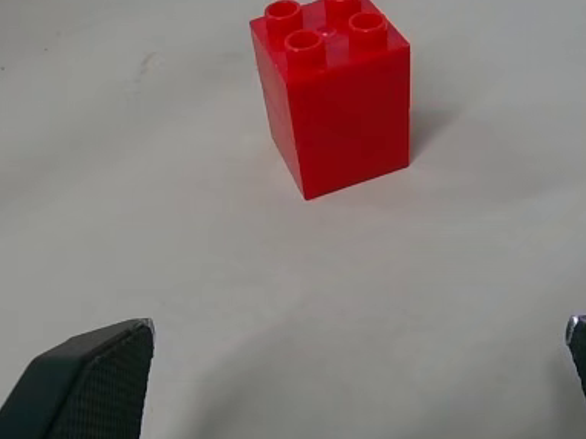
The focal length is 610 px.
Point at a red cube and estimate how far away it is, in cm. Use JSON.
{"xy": [331, 83], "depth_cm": 13.7}
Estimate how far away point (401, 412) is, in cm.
11.7
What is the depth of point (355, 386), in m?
0.122
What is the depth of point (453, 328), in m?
0.127
